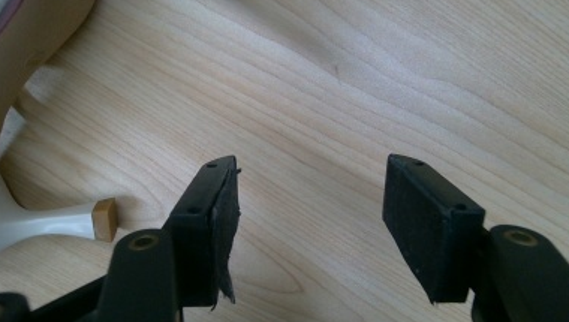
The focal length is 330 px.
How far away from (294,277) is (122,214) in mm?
88

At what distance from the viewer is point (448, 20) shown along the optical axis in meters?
0.16

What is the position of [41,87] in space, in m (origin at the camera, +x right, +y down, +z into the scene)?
(-0.114, -0.034, 0.151)

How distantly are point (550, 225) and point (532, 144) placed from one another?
4.3 cm

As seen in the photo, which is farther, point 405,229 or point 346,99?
point 346,99

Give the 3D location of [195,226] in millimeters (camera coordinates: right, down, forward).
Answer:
(-19, 14, 70)

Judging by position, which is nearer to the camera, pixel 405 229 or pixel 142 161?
pixel 405 229

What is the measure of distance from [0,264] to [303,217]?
0.468 feet

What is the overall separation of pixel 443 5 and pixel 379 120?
6.7 centimetres

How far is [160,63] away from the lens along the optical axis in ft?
0.51

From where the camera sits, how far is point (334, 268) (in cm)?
16.1

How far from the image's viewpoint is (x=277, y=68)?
15.7 cm

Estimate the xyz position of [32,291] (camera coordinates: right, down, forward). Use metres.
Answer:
(-0.118, 0.061, 0.153)

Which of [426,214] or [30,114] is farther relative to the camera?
[30,114]

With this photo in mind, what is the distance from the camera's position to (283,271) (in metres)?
0.16

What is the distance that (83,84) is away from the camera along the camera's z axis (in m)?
0.15

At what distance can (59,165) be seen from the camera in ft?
0.50

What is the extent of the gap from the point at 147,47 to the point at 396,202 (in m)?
0.13

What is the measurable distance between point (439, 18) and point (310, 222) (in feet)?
0.40

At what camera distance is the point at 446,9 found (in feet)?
0.53

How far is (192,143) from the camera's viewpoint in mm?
156
